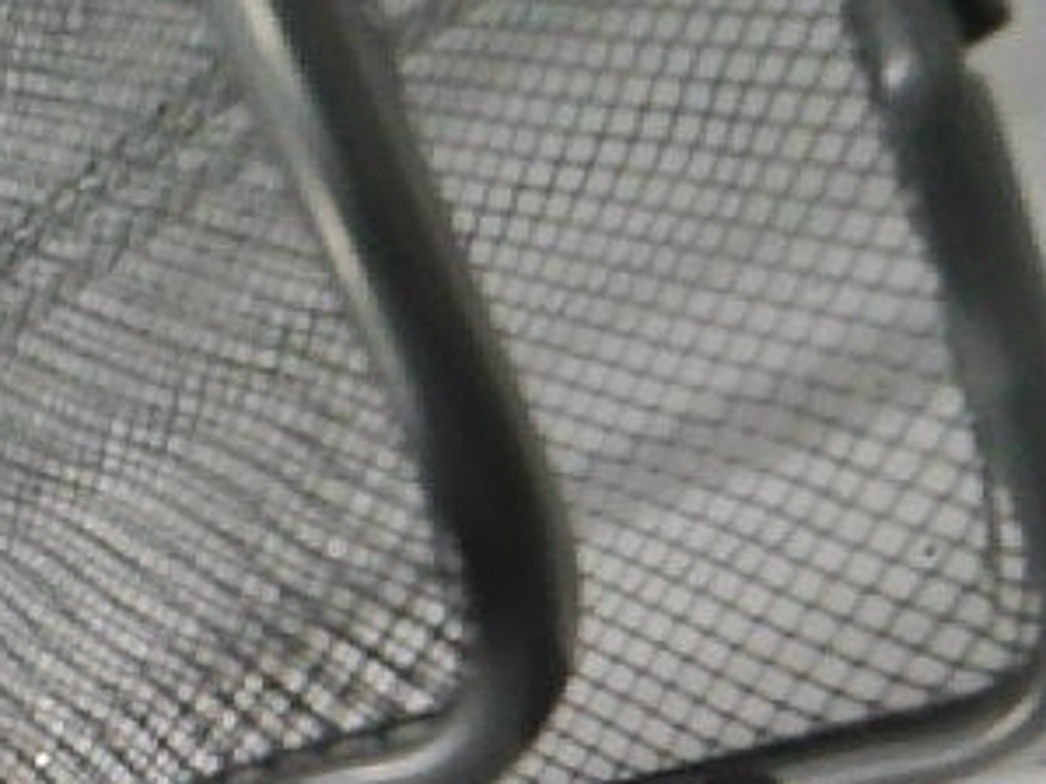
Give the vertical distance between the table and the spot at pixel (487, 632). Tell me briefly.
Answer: Its height is 0.112 m.
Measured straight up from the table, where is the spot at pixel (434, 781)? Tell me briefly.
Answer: Its height is 0.104 m.
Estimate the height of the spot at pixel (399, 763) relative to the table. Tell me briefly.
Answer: It's 0.105 m up.
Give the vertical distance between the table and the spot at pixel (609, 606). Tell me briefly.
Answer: Its height is 0.000 m.
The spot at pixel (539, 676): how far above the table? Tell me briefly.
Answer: It's 0.108 m up.
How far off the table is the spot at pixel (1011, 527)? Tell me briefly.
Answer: Its height is 0.052 m.
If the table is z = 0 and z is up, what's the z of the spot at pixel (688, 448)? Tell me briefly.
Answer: It's 0.000 m up.
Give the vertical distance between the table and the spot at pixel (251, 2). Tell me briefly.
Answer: It's 0.132 m up.
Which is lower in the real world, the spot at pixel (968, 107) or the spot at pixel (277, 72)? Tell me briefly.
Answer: It's the spot at pixel (968, 107).
